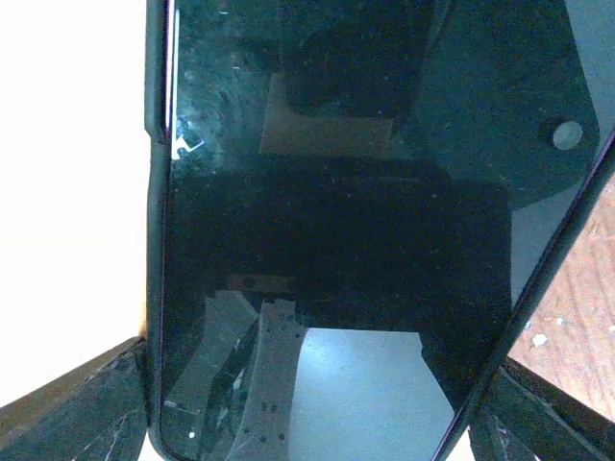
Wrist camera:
The nearer to the camera, of the point at (597,135) and the point at (174,377), is the point at (597,135).
From the lens, the point at (82,399) is about 6.1 cm away.
The photo places the point at (233,430) at a depth of 9.0 cm.
The range from the camera to the point at (145,105) is 6.5 cm.
The direct distance between the point at (174,377) and the point at (242,154) works out to 5.3 cm.
The point at (405,403) has a depth from the camera of 8.5 cm.
